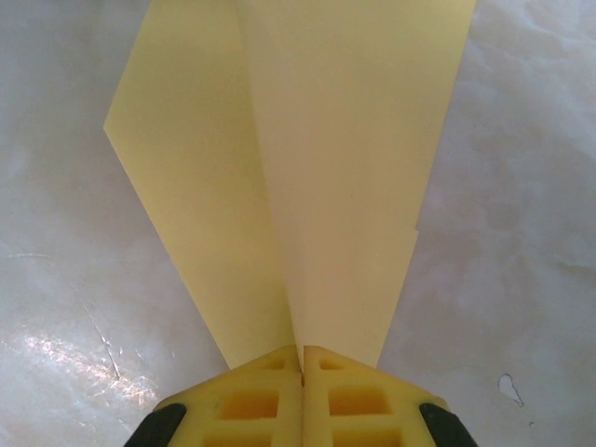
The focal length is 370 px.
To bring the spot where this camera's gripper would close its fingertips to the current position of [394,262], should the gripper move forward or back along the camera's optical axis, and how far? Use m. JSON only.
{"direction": "forward", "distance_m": 0.021}

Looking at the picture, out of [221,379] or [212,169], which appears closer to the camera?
[221,379]

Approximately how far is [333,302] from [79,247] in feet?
0.248

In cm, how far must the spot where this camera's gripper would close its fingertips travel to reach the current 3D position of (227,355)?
2.6

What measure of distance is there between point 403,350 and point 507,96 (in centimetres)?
9.2

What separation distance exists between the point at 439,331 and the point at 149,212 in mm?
96

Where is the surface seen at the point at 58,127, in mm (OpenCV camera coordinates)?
(-69, -29, 105)

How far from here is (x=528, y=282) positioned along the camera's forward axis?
121 mm

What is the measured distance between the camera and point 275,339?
10.8 cm

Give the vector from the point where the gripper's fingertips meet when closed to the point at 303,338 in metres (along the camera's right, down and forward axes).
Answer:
(0.001, -0.002, 0.015)

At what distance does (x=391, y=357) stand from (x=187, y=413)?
0.071 meters

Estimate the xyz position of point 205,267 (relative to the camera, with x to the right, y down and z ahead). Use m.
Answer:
(-0.027, 0.012, 0.107)

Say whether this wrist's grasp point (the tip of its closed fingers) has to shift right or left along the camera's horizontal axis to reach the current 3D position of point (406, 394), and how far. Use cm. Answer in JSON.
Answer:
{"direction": "right", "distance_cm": 1.9}

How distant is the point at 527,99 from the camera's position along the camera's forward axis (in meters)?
0.124

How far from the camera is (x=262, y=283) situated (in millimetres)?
108

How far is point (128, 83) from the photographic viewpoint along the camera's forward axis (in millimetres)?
107

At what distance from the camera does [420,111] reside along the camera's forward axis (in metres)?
0.118

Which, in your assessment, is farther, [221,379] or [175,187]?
[175,187]

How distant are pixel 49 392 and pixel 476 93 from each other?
6.26 inches

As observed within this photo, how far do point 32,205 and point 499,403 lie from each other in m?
0.155

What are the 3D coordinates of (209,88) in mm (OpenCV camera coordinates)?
(-26, -42, 109)

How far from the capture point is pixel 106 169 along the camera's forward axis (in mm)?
106

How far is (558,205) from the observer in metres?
0.123

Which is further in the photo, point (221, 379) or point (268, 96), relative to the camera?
point (268, 96)

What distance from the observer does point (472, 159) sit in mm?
120
